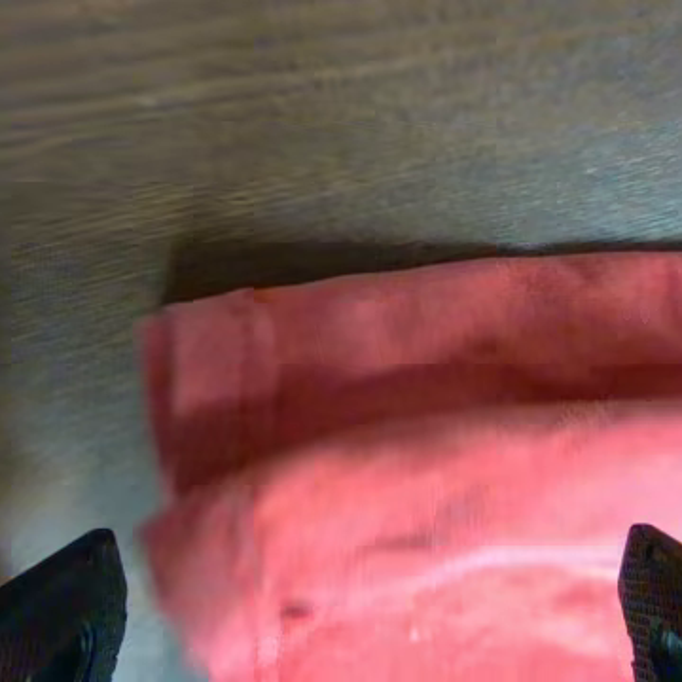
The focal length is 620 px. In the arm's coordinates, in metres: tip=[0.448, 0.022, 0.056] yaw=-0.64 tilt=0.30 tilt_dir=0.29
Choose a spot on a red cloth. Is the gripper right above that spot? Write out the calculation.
Red cloth: pixel (402, 476)
Where the gripper would land: (338, 460)
Error right in the image ≈ 0.014 m
Error up in the image ≈ -0.004 m
Image right, in the arm's axes = (cos(yaw), sin(yaw)) = (cos(-0.64), sin(-0.64)) = (0.802, -0.597)
Image up, in the arm's axes = (-sin(yaw), cos(yaw)) = (0.597, 0.802)
Move = error right × image right + error up × image up = 0.014 × (0.802, -0.597) + (-0.004) × (0.597, 0.802) = (0.009, -0.012) m
Target = tip + move = (0.448, 0.022) + (0.009, -0.012) = (0.457, 0.010) m
Distance to move = √(0.009² + (-0.012)²) = 0.015 m
Lined up (within 0.02 m)? 0.015 < 0.02, so yes
